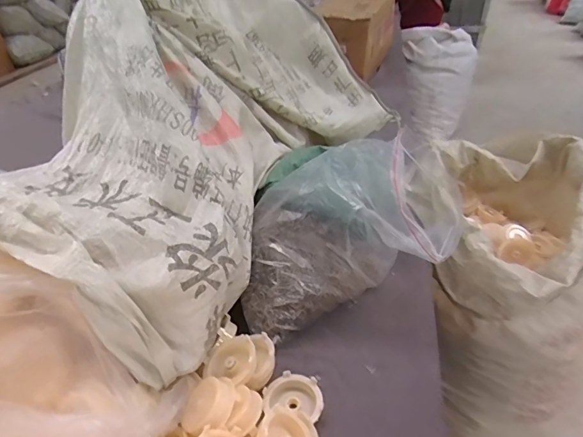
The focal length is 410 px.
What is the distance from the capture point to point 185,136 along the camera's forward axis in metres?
0.45

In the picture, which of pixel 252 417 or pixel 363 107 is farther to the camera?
pixel 363 107

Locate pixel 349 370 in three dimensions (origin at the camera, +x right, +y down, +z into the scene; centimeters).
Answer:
(6.4, 16.7, 44.7)

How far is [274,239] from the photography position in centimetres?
47.5

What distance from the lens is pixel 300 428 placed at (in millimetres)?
355

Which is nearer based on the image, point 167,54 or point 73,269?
point 73,269

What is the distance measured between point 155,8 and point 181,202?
381mm

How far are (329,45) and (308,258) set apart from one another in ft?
1.68

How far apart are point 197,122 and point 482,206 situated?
625 millimetres

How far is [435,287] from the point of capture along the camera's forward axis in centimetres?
65.5

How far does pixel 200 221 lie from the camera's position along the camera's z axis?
416 millimetres

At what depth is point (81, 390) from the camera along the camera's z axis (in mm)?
319

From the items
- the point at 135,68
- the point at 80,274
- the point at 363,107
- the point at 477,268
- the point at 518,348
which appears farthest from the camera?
the point at 363,107

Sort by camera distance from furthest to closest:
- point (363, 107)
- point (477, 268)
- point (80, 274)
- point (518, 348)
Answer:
point (363, 107) > point (518, 348) > point (477, 268) > point (80, 274)

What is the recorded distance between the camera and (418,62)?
2369 millimetres

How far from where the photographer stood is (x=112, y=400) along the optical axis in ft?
1.04

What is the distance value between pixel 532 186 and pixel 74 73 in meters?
0.90

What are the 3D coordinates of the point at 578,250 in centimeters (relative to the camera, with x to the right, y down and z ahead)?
(42.6, 4.7, 60.6)

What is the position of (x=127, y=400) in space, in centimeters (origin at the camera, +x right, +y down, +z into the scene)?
(-13.1, 14.5, 32.5)

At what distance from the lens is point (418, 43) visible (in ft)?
7.49

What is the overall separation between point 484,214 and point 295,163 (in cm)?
48.8

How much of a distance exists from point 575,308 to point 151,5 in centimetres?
83.5

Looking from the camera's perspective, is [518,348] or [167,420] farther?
[518,348]
